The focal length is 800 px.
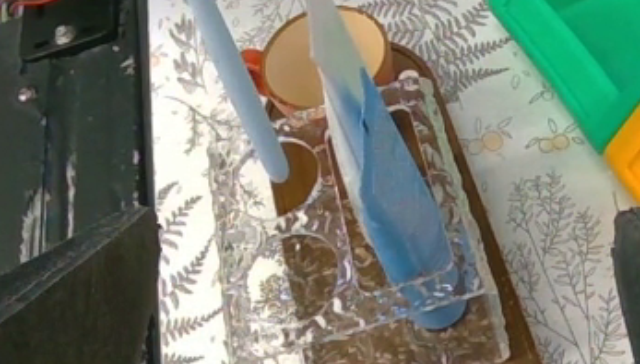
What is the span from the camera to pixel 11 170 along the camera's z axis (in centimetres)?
51.5

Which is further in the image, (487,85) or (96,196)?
(96,196)

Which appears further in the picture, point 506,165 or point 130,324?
point 506,165

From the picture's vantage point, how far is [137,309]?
0.14m

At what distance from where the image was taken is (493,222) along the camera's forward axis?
1.332 feet

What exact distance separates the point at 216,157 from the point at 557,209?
199 mm

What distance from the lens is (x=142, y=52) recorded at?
54.4cm

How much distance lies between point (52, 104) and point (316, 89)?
0.23 m

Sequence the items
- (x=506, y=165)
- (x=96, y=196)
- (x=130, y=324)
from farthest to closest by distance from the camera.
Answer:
(x=96, y=196) > (x=506, y=165) > (x=130, y=324)

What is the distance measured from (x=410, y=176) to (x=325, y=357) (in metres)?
0.13

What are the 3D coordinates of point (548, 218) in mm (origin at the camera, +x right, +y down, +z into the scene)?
(116, 18, 398)

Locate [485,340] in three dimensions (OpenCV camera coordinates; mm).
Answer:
(72, 68, 345)

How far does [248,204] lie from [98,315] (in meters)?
0.33

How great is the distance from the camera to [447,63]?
0.46m

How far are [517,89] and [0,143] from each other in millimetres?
329

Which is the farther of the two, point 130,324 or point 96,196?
point 96,196

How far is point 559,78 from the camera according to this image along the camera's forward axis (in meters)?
0.40

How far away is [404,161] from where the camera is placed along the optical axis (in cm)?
25.9

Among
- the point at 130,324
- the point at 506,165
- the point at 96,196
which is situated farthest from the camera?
the point at 96,196

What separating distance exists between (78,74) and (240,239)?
18.6cm

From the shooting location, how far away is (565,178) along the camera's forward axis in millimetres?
406

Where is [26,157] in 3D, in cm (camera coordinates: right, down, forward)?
(-18.2, -1.6, 51.6)

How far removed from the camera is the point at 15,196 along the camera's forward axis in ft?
1.65
